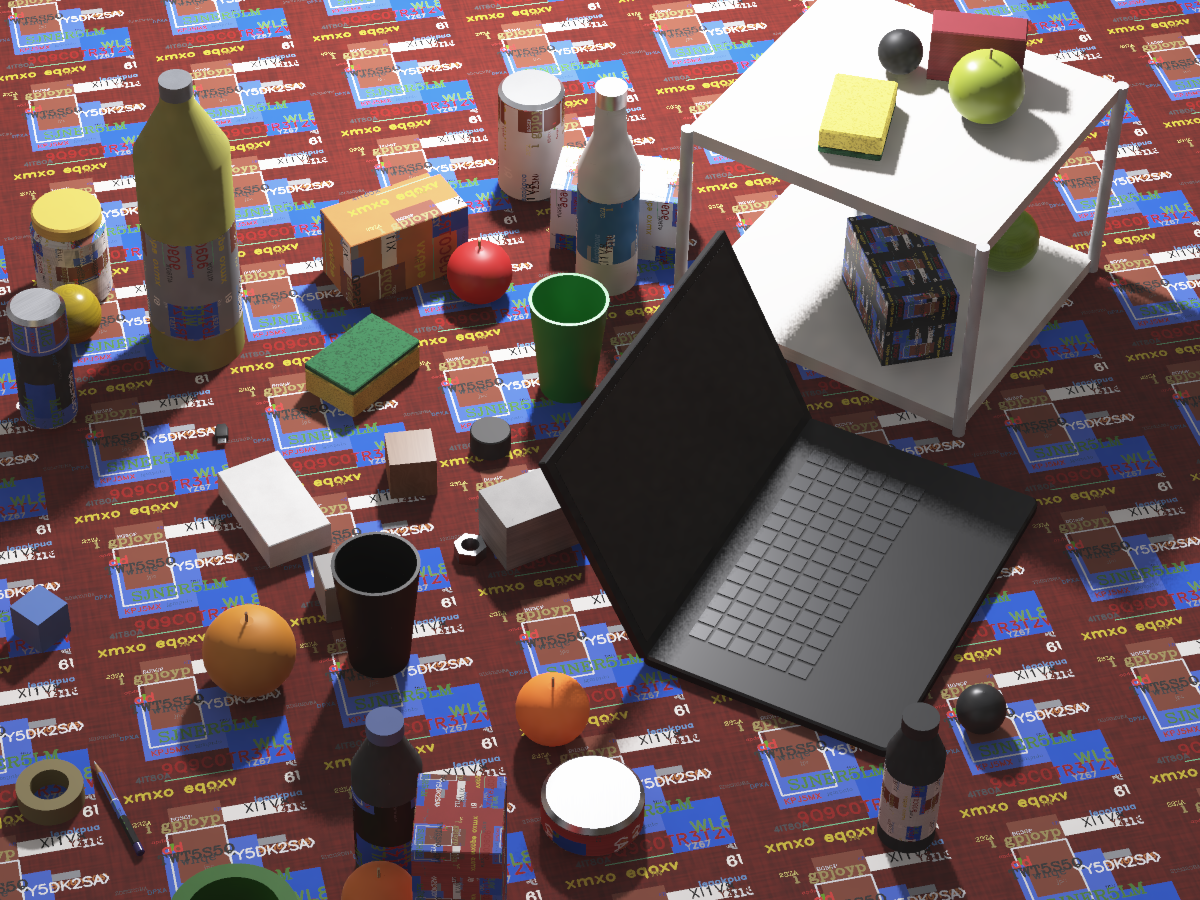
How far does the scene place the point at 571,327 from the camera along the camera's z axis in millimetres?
2893

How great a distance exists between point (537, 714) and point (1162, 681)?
54.7 centimetres

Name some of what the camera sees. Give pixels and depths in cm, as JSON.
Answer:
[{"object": "plug", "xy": [221, 434], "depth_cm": 292.2}, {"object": "sponge", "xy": [857, 117], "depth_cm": 288.9}]

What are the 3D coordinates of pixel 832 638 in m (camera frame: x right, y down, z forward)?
(0.201, 0.163, 2.745)

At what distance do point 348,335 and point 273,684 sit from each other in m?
0.440

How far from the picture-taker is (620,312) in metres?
3.069

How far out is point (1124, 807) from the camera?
2630mm

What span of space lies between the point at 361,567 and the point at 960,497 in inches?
22.07

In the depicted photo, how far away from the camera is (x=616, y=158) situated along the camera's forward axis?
9.780 ft

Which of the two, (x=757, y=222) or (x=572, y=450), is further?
(x=757, y=222)

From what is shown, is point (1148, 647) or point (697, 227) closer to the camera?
point (1148, 647)

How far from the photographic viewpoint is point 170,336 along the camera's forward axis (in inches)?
116.89

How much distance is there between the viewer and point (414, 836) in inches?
91.45

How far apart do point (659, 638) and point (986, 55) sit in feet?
2.046

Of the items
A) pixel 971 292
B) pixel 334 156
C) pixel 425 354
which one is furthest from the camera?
pixel 334 156

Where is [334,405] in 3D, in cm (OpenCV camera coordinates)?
(-24.8, -4.2, 296.0)

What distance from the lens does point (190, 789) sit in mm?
2624

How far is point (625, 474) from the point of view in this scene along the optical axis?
271.5cm
